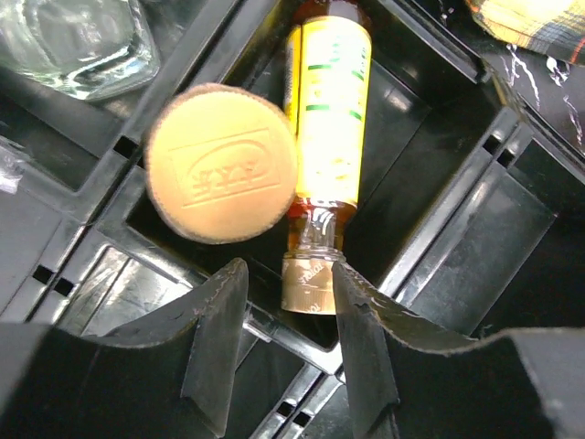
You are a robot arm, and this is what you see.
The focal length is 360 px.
What direction, left or right, puts the gripper in line with the black divided tray near (79, 144)?
A: right
B: left
B
Does the end effector have to travel left to line up with the yellow-capped sauce bottle near (330, 41)?
A: No
B: Yes
A
Question for the scene: gripper goes 14 centimetres ahead in its facing direction — is the black divided tray near (79, 144) still beyond it?
A: No
B: Yes
A
